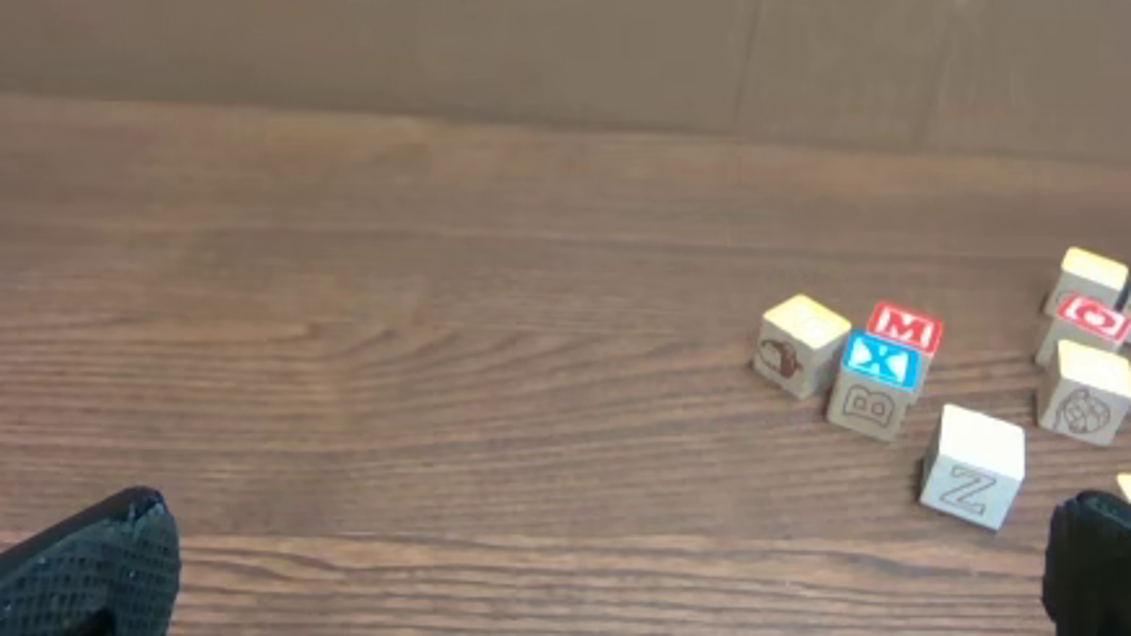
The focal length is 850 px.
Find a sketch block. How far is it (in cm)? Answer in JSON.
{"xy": [976, 452], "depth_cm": 31.7}
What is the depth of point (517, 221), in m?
0.50
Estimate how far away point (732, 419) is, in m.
0.37
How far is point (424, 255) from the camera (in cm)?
45.6
